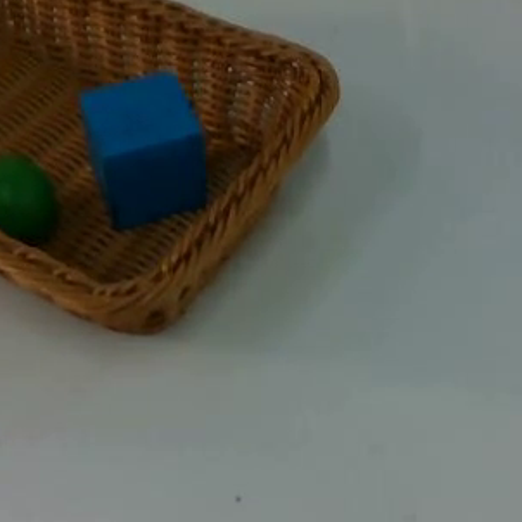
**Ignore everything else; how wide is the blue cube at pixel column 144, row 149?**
5.6 cm

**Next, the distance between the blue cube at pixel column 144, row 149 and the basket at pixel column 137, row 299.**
9.1 cm

